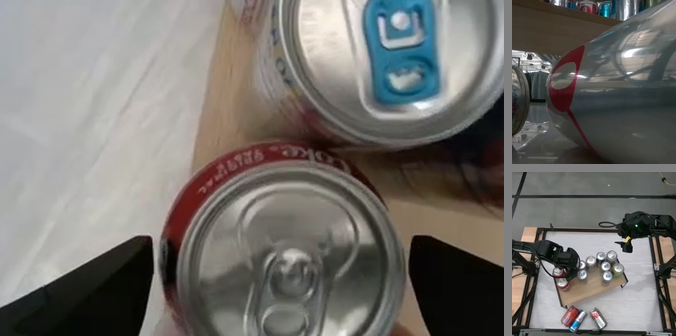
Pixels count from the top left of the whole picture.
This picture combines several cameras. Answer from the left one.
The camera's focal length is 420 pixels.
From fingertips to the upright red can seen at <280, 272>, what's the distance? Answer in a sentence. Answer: Measured from the fingertips, the upright red can seen at <280, 272> is 1.3 cm away.
